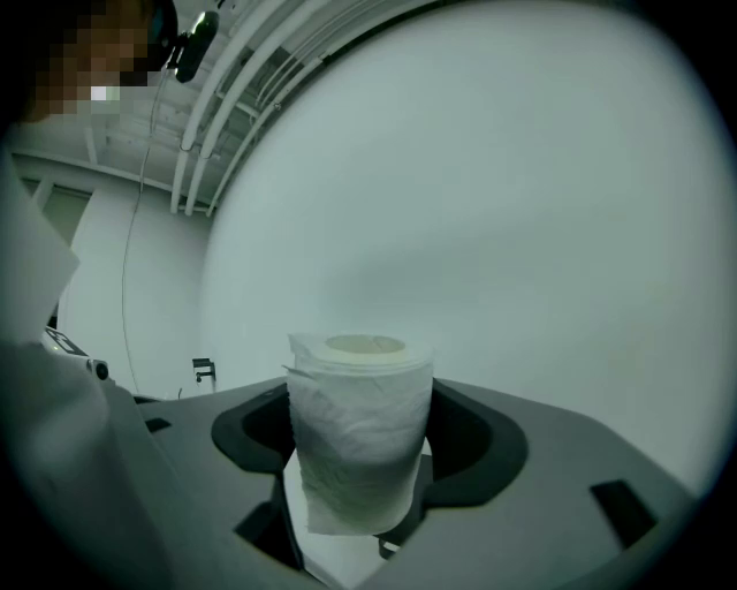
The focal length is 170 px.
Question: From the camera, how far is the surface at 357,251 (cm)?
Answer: It's 23.2 centimeters away.

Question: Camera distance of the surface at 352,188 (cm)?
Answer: I'd say 25.4 centimeters.

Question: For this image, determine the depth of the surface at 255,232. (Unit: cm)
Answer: The camera is 48.4 centimeters from the surface at 255,232.

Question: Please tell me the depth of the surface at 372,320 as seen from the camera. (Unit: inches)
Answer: It's about 8.1 inches away.

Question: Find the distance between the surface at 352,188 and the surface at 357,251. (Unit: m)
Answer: Roughly 0.114 meters in a straight line.

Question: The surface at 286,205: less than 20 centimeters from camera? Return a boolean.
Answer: false

